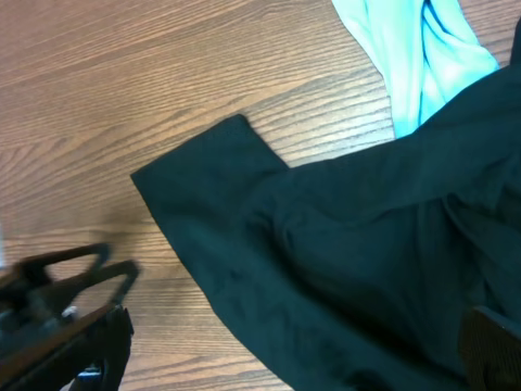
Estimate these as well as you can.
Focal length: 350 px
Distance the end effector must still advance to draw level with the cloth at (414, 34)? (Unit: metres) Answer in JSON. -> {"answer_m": 0.293}
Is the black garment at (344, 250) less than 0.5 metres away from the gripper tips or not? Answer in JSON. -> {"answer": true}
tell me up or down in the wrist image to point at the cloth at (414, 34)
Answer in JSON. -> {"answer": "up"}
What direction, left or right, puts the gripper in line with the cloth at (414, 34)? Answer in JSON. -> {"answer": "right"}
